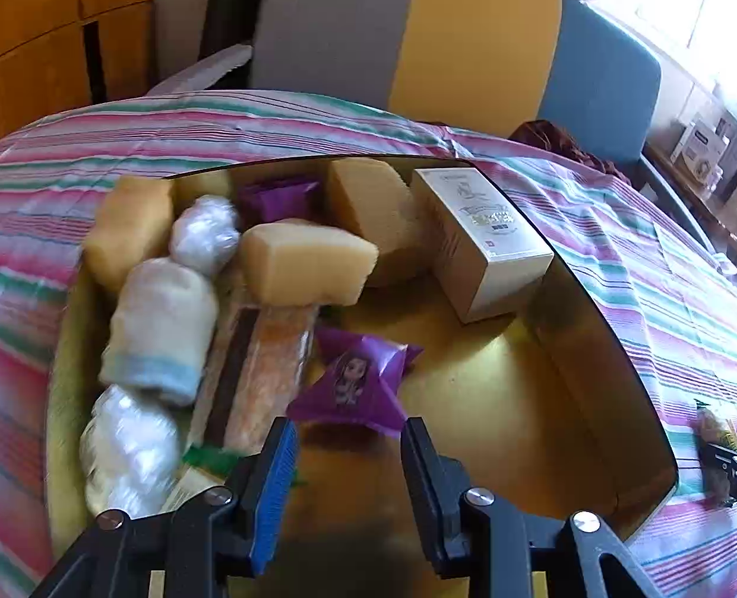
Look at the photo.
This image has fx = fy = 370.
Tell me how far into the scene the gold-lined box at pixel column 582, row 391 sits, measured from the camera. Use a full sentence.
=> The camera depth at the gold-lined box at pixel column 582, row 391 is 194mm.
Is there a purple snack packet in this image?
=> Yes
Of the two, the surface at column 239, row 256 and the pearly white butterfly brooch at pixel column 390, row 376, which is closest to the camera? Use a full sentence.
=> There isn't a pearly white butterfly brooch in this view.
How far is the long cracker bar at pixel column 259, row 378 located from the surface at column 572, row 172? Use a full sentence.
=> distance from the long cracker bar at pixel column 259, row 378 to the surface at column 572, row 172 is roughly 526mm
